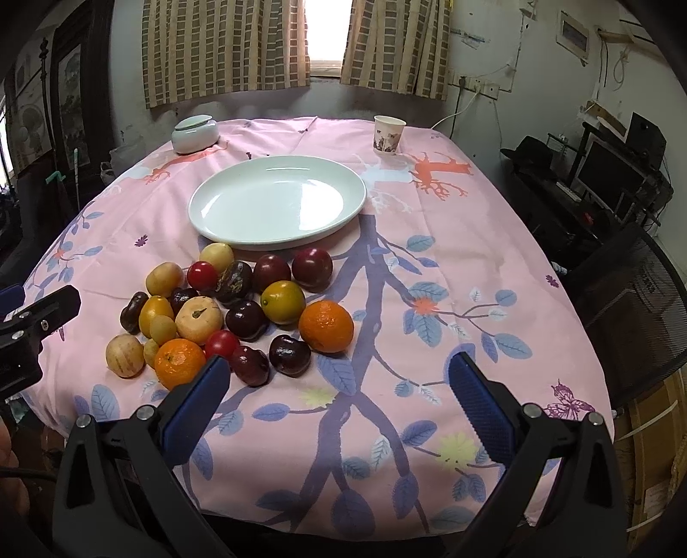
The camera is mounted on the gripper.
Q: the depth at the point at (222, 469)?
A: 12.9 centimeters.
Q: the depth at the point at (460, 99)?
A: 96.9 centimeters.
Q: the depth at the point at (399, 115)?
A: 108.0 centimeters.
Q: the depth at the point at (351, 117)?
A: 111.2 centimeters.
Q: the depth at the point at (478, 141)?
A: 110.2 centimeters.
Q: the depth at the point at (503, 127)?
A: 101.8 centimeters.
